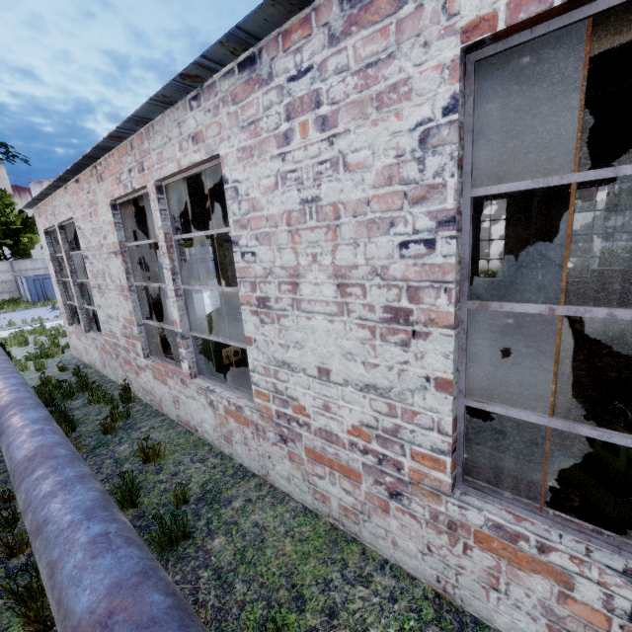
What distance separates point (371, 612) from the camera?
280cm

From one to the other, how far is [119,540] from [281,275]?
8.30 feet

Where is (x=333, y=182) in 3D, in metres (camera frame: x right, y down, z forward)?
(0.15, -1.13, 2.66)

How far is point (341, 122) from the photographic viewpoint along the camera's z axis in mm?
2488

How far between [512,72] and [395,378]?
3.24 m

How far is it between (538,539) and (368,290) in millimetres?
2158

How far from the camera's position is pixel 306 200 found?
2.89 metres

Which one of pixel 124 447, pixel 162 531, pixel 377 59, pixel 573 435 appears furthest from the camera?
pixel 124 447

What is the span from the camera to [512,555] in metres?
2.38

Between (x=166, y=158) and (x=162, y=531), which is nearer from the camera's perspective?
(x=162, y=531)

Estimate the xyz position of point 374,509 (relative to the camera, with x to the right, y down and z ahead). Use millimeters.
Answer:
(598, 1964, 3215)

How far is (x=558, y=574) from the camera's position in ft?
7.20

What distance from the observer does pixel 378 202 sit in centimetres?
244

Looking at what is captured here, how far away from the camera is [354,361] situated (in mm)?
2953

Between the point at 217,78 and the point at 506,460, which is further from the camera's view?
the point at 506,460

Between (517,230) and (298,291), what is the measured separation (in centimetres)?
905

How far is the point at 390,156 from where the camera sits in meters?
2.29

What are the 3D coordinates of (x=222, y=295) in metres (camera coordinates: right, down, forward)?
(-4.71, -1.02, 15.95)

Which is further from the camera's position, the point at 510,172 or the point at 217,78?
the point at 510,172

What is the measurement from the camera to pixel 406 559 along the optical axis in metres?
3.09

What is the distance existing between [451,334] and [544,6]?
6.07ft

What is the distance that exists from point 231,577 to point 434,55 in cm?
473

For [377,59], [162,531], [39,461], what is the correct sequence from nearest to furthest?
[377,59] → [39,461] → [162,531]
